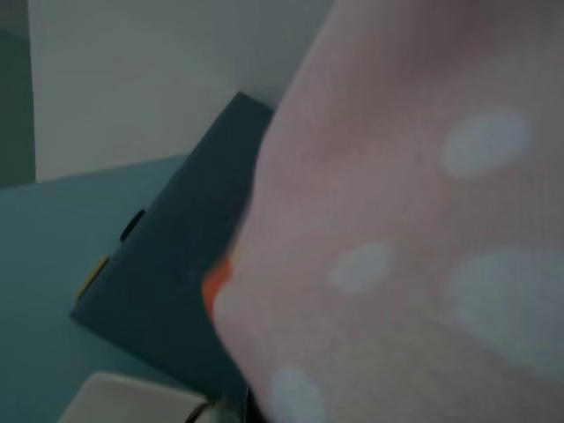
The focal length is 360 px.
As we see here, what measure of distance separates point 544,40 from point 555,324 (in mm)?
61

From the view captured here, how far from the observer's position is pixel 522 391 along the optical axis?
60 millimetres

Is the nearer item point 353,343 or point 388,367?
point 388,367

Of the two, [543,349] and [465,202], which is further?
[465,202]

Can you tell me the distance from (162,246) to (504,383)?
39.07 inches

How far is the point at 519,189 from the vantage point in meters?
0.08

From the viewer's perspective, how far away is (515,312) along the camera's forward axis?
0.207 ft

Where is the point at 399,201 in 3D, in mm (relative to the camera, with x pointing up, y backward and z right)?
(1, -69, 23)

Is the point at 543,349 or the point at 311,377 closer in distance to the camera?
the point at 543,349

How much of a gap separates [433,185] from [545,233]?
0.03 metres

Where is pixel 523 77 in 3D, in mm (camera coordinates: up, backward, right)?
(33, -88, 61)

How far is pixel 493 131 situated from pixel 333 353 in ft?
0.29

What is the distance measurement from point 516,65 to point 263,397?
4.09 inches

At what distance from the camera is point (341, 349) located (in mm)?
83

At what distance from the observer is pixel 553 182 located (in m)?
0.10

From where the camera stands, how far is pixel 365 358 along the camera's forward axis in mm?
74

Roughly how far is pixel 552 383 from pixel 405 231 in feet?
0.13

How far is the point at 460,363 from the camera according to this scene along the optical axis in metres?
0.06

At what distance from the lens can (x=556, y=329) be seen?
0.204 ft

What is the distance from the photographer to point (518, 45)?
80 millimetres

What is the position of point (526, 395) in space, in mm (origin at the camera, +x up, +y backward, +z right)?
(-32, -60, 42)
